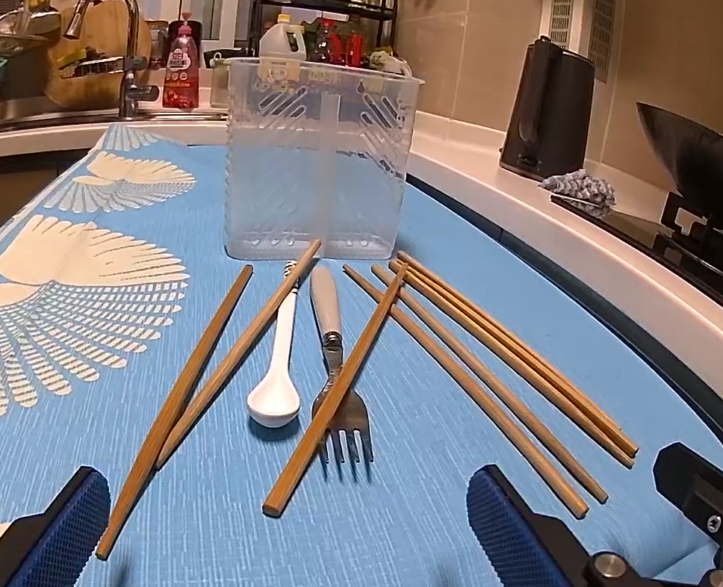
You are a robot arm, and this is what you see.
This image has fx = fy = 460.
Which lies at the greater depth: pixel (5, 202) or pixel (439, 73)? Use a full sentence. -> Out of pixel (5, 202) and pixel (439, 73), the one further from the camera is pixel (439, 73).
Which sits closer to the camera, pixel (48, 450) or pixel (82, 292), in this frame? Use a full sentence. -> In this photo, of pixel (48, 450) and pixel (82, 292), the one closer to the camera is pixel (48, 450).
At what distance from the camera does pixel (238, 235) appear in cm? Use a full sentence. -> Pixel (238, 235) sits 34.4 centimetres from the camera.
How far is pixel (666, 295) from where the picture was taken in cm? Use a full sentence. -> The scene depth at pixel (666, 295) is 30.7 centimetres.
